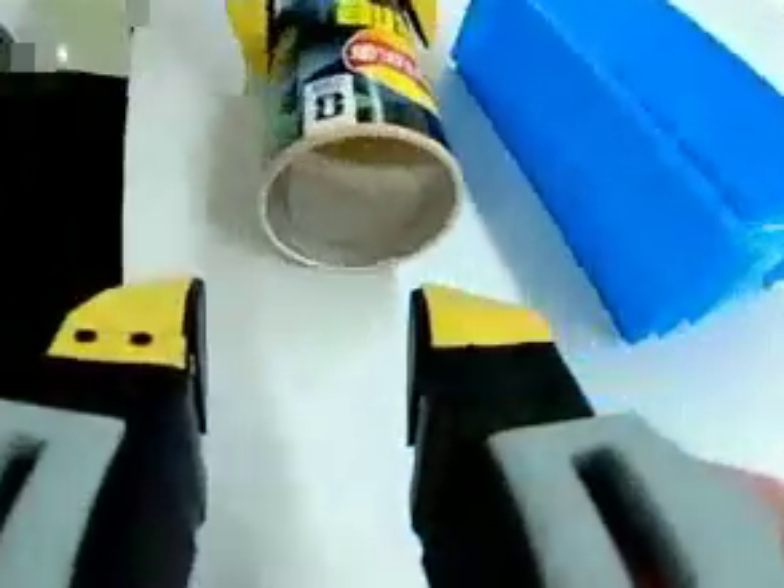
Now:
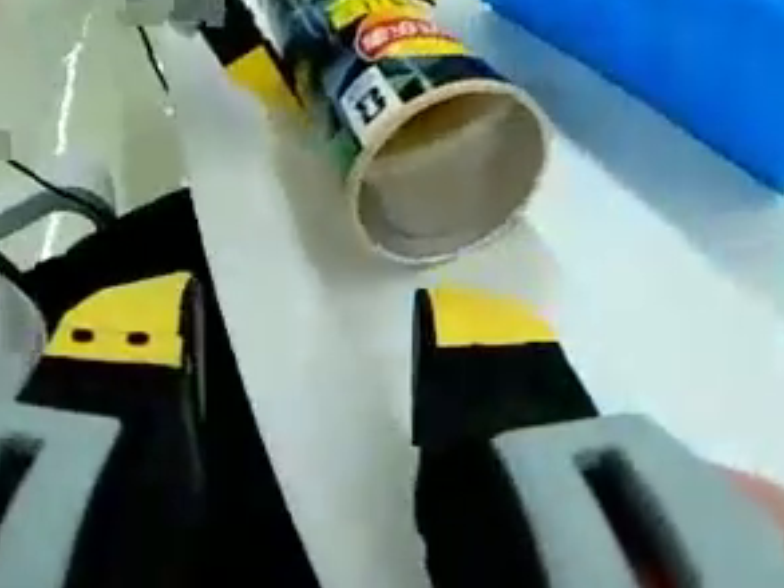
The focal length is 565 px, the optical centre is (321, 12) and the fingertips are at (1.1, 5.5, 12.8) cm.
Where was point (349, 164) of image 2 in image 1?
[284, 144]
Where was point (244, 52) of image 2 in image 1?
out of view
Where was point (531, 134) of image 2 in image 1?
[445, 202]
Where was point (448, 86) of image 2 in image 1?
[401, 129]
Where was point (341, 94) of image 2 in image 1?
[308, 81]
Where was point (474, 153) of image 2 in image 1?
[391, 192]
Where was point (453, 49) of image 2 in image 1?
[423, 99]
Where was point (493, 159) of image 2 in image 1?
[405, 205]
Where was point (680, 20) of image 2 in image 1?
[618, 164]
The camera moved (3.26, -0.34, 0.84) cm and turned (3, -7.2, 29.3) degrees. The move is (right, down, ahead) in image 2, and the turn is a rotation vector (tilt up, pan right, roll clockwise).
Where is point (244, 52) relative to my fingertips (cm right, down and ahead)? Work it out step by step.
Same point in image 1: out of view, so can't triangulate
Estimated depth ≈ 25.0 cm
Right of the camera = (x - centre x) × depth / focal length = (244 - 321) × 25.0 / 565 = -3.4 cm
Down from the camera = (y - centre y) × depth / focal length = (52 - 12) × 25.0 / 565 = 1.8 cm
Offset = (right, down, depth) - fingertips = (-3.4, 1.8, 25.0) - (1.1, 5.5, 12.8) = (-4.5, -3.7, 12.2) cm
Between the fingers? no
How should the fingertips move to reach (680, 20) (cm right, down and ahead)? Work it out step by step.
Same point in image 1: (618, 164)
Lens distortion: significant, but it mostly cancels in the depth
Corrected for the turn = (618, 164) rotated by (-3, 7.2, -29.3) degrees = (765, 9)
Parallax in x = 765 - 680 = 85 px
Pixels from centre = 765 - 321 = 444 px
Depth = (focal length × move right - pixels from centre × move ahead) / parallax = (565 × 3.26 - 444 × 0.84) / 85 = (1841.9 - 372.96) / 85 = 1468.94 / 85 = 17.3 cm
Right of the camera ≈ 12.9 cm
Down from the camera ≈ 0.3 cm
Offset = (right, down, depth) - fingertips = (12.9, 0.3, 17.3) - (1.1, 5.5, 12.8) = (11.8, -5.2, 4.5) cm
Between the fingers? no
